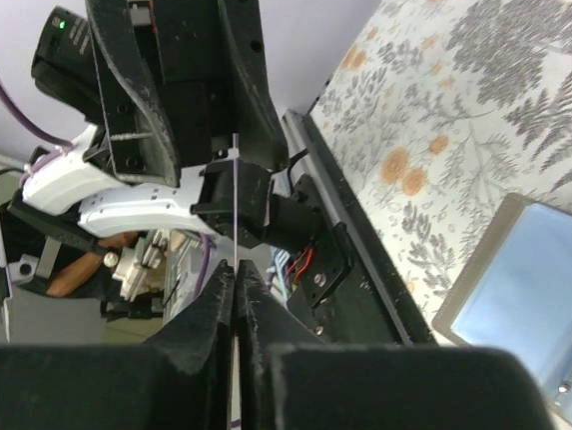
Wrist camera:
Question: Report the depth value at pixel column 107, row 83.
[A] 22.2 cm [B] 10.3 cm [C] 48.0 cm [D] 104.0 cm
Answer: [A] 22.2 cm

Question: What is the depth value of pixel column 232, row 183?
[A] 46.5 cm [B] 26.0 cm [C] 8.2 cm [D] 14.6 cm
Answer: [A] 46.5 cm

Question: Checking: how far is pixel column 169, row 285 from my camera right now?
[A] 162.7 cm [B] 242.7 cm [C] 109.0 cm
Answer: [C] 109.0 cm

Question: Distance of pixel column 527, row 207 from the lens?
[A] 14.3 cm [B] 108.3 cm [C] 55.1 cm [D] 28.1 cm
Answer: [D] 28.1 cm

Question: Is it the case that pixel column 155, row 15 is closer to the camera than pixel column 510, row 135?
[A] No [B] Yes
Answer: [B] Yes

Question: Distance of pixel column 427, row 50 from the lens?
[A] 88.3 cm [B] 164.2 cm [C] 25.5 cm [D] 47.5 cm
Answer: [D] 47.5 cm

